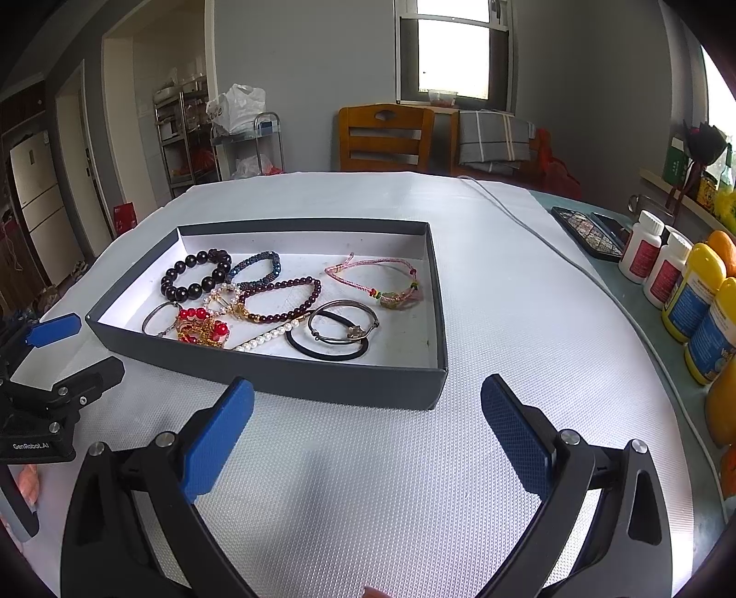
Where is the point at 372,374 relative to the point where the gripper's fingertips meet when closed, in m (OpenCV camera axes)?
(0.003, -0.001, 0.006)

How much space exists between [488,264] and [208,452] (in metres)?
0.287

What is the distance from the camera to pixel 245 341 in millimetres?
198

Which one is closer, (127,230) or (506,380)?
(506,380)

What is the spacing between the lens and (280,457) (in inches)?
5.30

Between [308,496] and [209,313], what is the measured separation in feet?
0.528

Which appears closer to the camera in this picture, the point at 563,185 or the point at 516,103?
the point at 563,185

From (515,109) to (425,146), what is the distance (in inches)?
19.11

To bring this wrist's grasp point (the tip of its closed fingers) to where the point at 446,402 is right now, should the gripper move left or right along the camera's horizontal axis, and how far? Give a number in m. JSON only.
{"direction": "right", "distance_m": 0.049}

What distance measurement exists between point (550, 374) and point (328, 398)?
156mm

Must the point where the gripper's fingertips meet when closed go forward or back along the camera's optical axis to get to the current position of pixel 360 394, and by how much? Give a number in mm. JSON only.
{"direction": "forward", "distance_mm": 21}

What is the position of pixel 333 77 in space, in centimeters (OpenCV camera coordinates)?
(-13.9, -99.8, 96.6)

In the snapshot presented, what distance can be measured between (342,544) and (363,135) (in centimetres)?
131.4

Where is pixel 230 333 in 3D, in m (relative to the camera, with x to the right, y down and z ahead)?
(-0.105, 0.025, 0.204)

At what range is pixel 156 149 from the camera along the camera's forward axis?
67.47 inches

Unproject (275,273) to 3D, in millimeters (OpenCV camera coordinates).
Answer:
(-83, -26, 255)

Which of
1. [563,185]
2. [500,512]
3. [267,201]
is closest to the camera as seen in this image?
[500,512]

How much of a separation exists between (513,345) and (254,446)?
0.191 metres

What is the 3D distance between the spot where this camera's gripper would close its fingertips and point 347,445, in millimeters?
45

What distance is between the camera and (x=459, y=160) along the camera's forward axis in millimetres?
983

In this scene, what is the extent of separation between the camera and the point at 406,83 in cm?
101.6

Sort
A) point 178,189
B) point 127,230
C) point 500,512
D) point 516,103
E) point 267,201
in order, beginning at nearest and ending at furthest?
1. point 500,512
2. point 267,201
3. point 516,103
4. point 127,230
5. point 178,189

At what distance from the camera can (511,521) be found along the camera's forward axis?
98mm

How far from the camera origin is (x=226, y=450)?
76mm

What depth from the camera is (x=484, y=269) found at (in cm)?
26.8

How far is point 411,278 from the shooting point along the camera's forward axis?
9.98 inches

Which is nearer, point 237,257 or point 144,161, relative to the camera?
point 237,257
